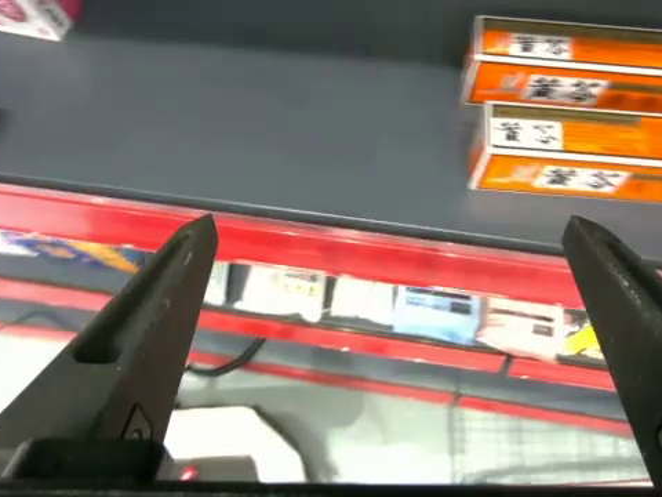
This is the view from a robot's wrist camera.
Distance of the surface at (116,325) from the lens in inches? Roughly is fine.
3 in.
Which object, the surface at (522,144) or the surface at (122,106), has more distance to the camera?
The surface at (122,106).
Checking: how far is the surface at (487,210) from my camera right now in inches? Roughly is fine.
12 in.
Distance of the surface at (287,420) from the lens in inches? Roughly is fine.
42 in.
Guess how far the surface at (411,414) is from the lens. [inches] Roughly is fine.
42 in.
